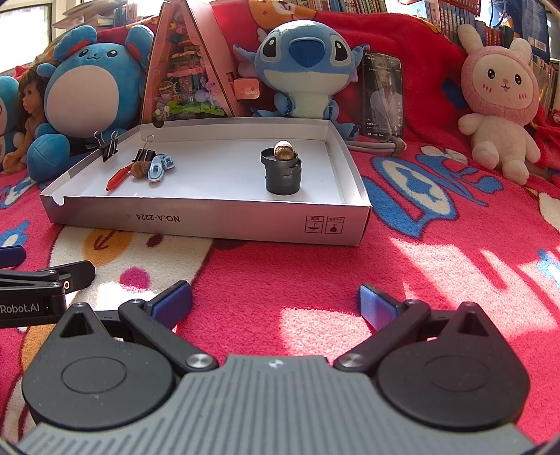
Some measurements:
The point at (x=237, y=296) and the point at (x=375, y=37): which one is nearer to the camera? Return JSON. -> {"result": "point at (x=237, y=296)"}
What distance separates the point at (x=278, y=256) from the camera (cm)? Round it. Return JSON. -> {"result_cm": 18}
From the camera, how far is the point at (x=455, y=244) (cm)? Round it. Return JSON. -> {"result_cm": 18}
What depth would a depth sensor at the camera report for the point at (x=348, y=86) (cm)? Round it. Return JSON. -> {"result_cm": 38}
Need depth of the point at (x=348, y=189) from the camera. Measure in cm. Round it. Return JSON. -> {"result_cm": 22}
